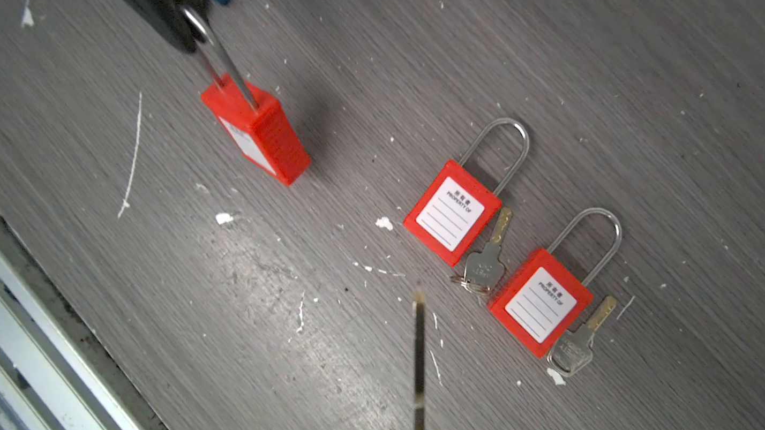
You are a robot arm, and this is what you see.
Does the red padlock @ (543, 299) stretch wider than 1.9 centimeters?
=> yes
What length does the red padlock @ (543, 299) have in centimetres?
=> 9.3 centimeters
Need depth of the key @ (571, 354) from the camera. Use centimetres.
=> 21.5 centimeters
